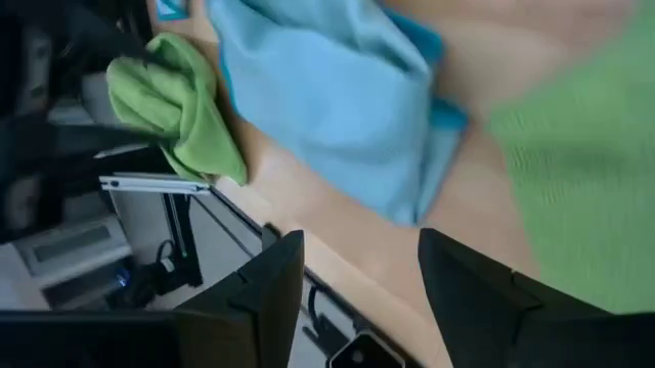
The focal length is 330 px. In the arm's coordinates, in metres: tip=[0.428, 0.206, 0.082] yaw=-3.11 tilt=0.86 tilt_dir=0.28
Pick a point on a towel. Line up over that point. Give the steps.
Towel: pixel (328, 102)
Going straight down, the gripper lands at: (486, 164)
Error right in the picture ≈ -0.071 m
Error up in the picture ≈ 0.021 m
Picture right, in the arm's axes = (cos(yaw), sin(yaw)) = (cos(-3.11), sin(-3.11)) = (-1.000, -0.032)
Picture up, in the arm's axes = (-sin(yaw), cos(yaw)) = (0.032, -1.000)
Move = error right × picture right + error up × picture up = -0.071 × (-1.000, -0.032) + 0.021 × (0.032, -1.000) = (0.072, -0.019) m
Target = tip + move = (0.428, 0.206) + (0.072, -0.019) = (0.500, 0.187) m
Distance to move = √(0.072² + (-0.019)²) = 0.074 m
Lined up before the move (within 0.02 m)? 0.074 ≥ 0.02, so no
